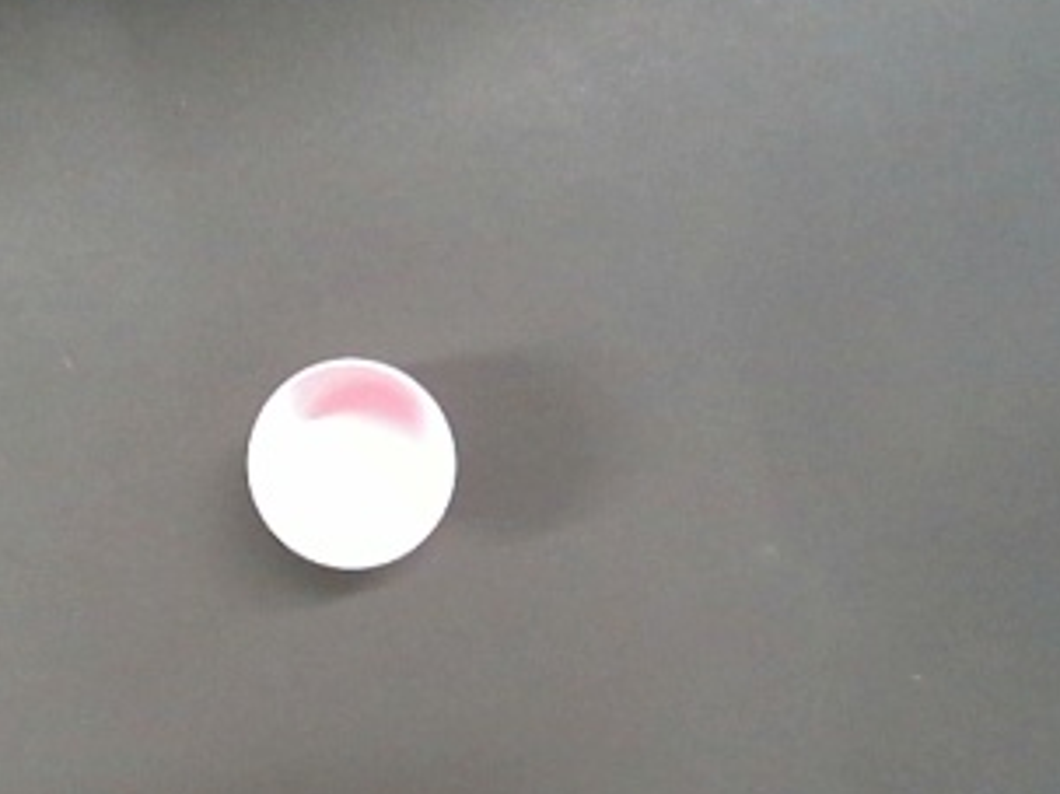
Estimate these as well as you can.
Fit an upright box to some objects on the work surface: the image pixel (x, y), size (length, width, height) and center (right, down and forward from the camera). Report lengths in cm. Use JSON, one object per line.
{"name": "white round cup", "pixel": [351, 459], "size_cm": [8.1, 7.8, 4.8], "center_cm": [-7.1, 2.5, 55.2]}

